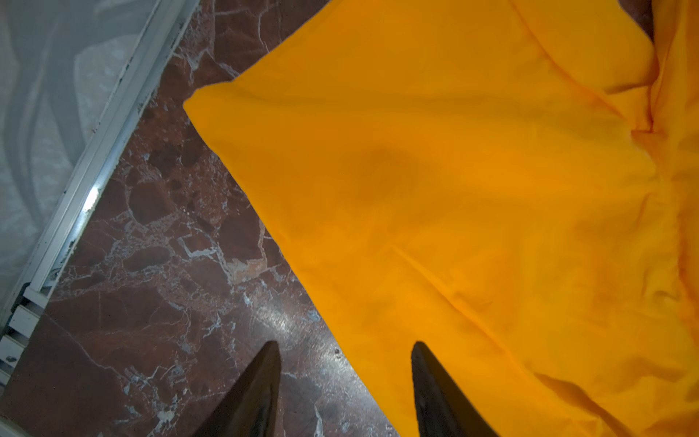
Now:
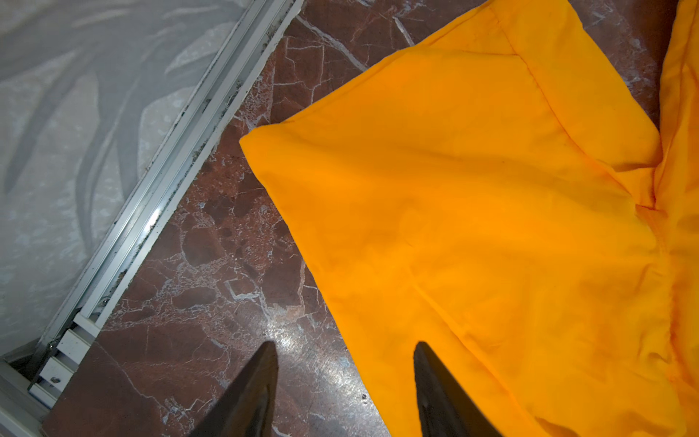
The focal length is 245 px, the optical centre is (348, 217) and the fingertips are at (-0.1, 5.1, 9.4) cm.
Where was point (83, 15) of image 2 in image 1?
out of view
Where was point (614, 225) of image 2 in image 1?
[608, 155]
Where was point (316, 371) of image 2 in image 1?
[284, 328]
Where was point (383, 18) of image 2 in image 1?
out of view
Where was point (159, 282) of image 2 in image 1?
[107, 244]
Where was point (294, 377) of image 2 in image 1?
[260, 336]
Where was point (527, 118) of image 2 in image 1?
[505, 46]
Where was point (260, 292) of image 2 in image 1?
[218, 248]
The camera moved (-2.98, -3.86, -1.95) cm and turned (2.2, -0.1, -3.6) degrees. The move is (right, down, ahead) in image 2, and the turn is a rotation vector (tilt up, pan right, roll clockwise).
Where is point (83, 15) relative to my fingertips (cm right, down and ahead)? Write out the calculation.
Same point in image 1: out of view, so can't triangulate
Depth by eye ~ 16.8 cm
Right of the camera ~ -18.2 cm
Down from the camera ~ -13.0 cm
Offset = (right, down, depth) - fingertips = (-18.2, -13.0, 16.8) - (-0.1, 5.1, 9.4) = (-18.1, -18.1, 7.4) cm
If I closed now, would that point be between the fingertips? no
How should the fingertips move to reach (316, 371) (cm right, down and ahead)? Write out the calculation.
Same point in image 1: (284, 328)
Lens distortion: small
With the camera's turn undone = (284, 328) rotated by (-2.2, 0.1, 3.6) degrees = (276, 335)
Parallax in x = 276 - 316 = -40 px
Pixels from centre = 276 - 348 = -72 px
Depth = (focal length * move right - pixels from centre * move ahead) / parallax = (245 * (-2.98) - (-72) * (-1.95)) / (-40) = (-730.1 - 140.4) / (-40) = -870.5 / (-40) = 21.8 cm
Right of the camera ~ -2.8 cm
Down from the camera ~ 12.8 cm
Offset = (right, down, depth) - fingertips = (-2.8, 12.8, 21.8) - (-0.1, 5.1, 9.4) = (-2.7, 7.7, 12.4) cm
If I closed now, would that point be between the fingertips? no
